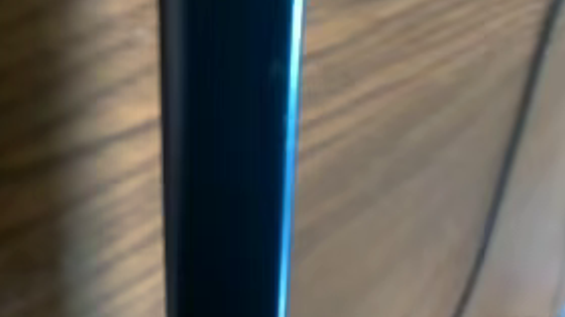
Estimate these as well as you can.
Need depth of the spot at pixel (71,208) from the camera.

0.141m.

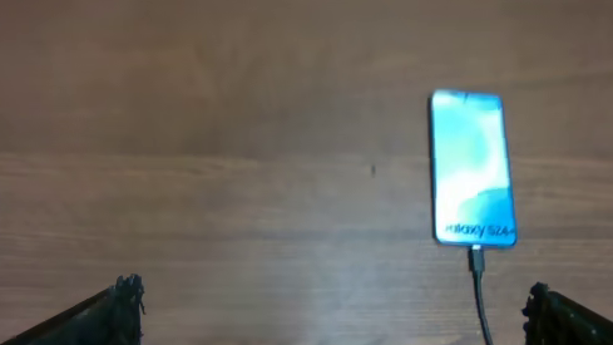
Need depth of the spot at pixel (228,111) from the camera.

0.407m.

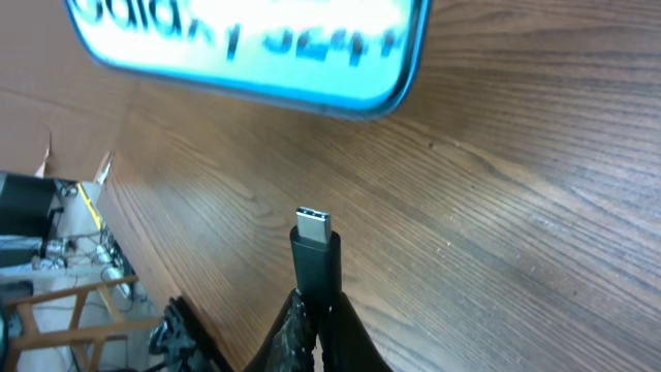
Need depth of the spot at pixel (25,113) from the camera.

0.566m.

